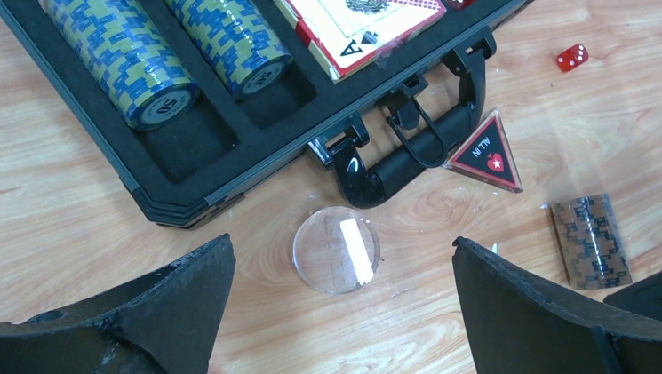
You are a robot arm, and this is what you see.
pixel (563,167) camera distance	12.5 inches
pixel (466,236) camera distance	11.1 inches
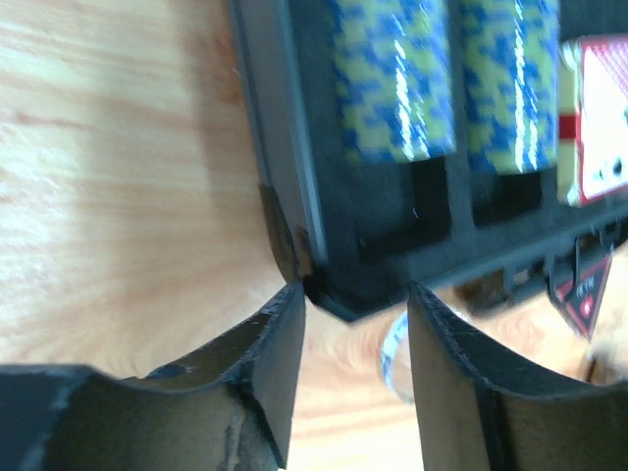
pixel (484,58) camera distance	5.5 inches
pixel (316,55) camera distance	4.8 inches
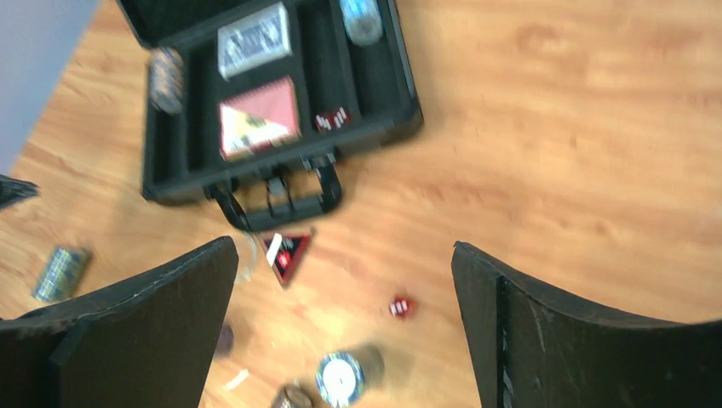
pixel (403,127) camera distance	13.8 inches
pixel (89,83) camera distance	23.8 inches
